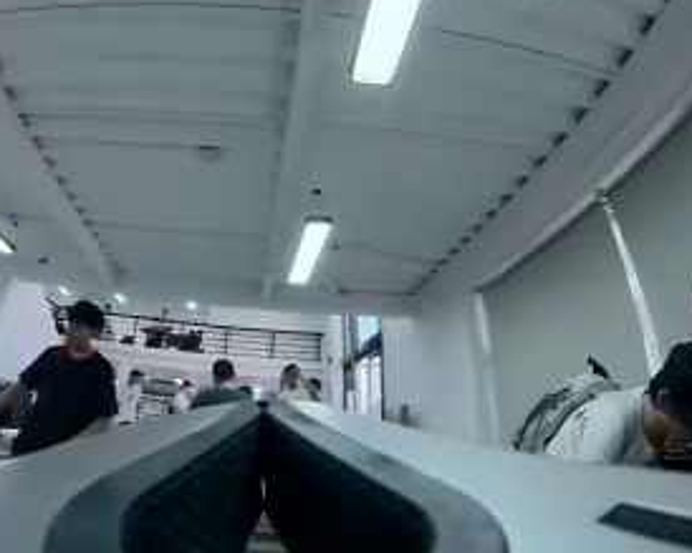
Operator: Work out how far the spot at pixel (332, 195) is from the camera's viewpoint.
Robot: From the lens, the spot at pixel (332, 195) is about 286 cm away.
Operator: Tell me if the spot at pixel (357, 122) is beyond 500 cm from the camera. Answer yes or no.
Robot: No
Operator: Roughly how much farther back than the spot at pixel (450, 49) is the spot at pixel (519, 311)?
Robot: Along the depth axis, the spot at pixel (519, 311) lies beyond the spot at pixel (450, 49) by 158 cm.
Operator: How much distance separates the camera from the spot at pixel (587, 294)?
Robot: Along the camera's viewing axis, the spot at pixel (587, 294) is 268 cm out.
